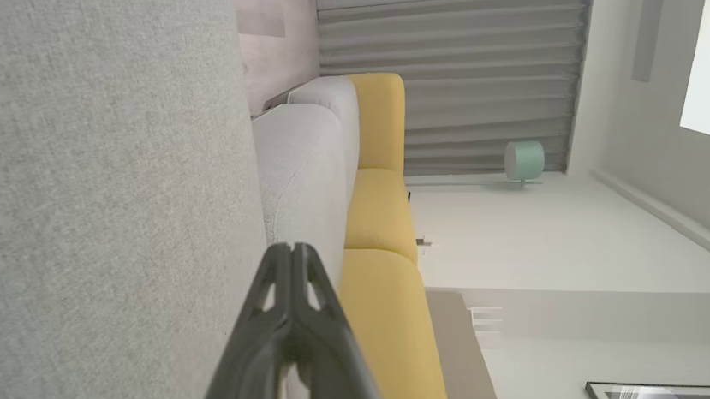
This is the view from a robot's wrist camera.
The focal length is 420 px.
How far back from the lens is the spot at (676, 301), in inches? The depth is 81 inches.
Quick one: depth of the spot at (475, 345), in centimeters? It's roughly 170 centimeters from the lens.
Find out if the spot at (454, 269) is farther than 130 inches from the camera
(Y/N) N.
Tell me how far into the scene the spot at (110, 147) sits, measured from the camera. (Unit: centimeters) Maybe 15 centimeters.
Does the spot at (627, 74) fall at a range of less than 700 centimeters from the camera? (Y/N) Y.
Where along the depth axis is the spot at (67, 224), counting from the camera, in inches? 5 inches from the camera.
